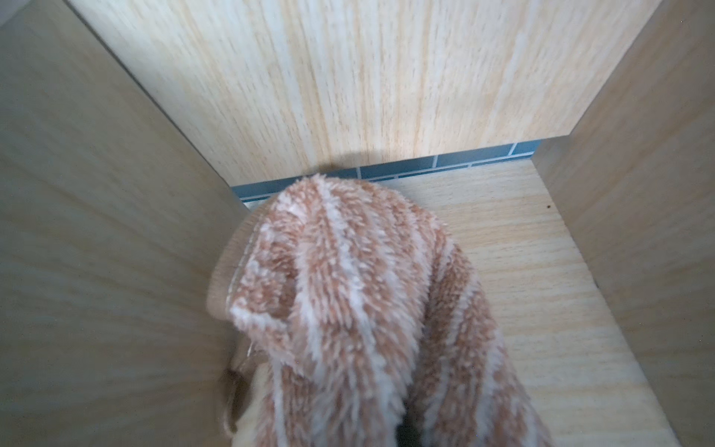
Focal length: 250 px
Q: Say the depth of pixel <529, 381>. (in mm)
A: 107
Q: Checking: how far is pixel <571, 289> from my camera right now? (in mm)
A: 120
Q: Point to the bookshelf, then give the depth in mm.
A: <386, 77>, 94 mm
